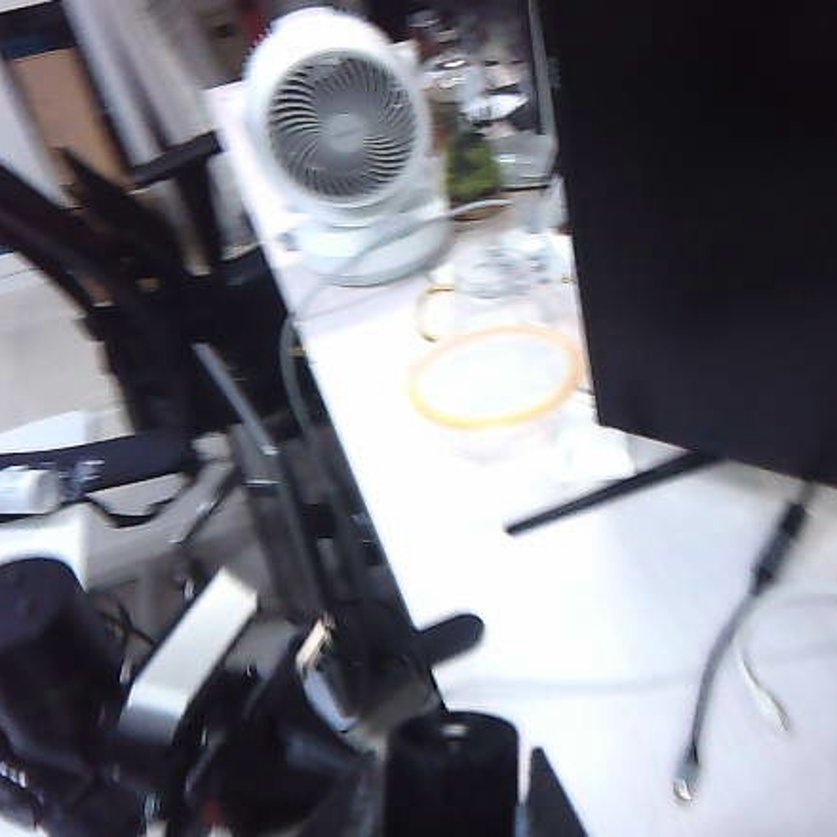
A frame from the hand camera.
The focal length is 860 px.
I want to know the distance between the gripper fingertips and the marker at <449, 775>. (in mm) Reply in plain English.
About 7 millimetres straight-line.
